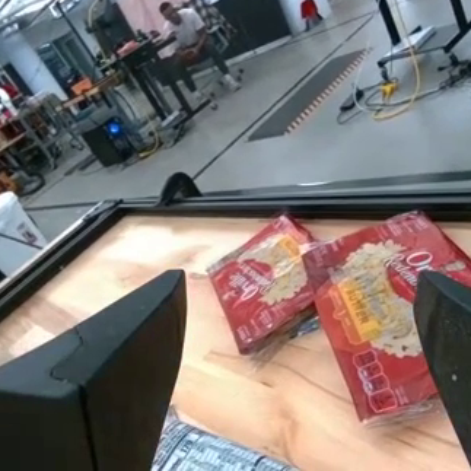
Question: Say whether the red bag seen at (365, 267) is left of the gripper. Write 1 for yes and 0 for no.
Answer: 0

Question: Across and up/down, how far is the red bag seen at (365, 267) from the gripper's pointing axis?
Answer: 6.6 cm right, then 10.7 cm down

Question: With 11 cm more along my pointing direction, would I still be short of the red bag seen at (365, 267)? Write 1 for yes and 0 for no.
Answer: 1

